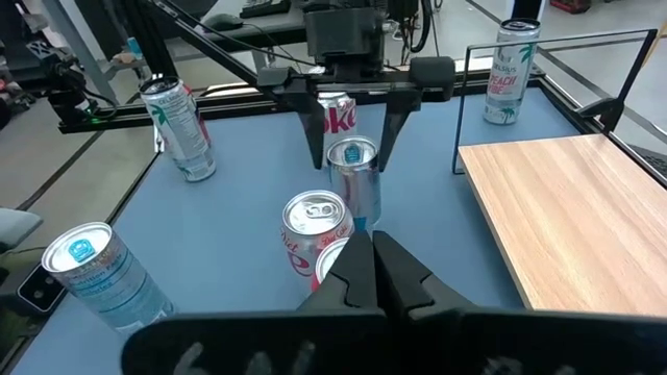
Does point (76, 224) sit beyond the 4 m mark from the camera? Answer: nope
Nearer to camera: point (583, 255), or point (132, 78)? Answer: point (583, 255)
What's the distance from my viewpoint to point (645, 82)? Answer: about 2.312 m
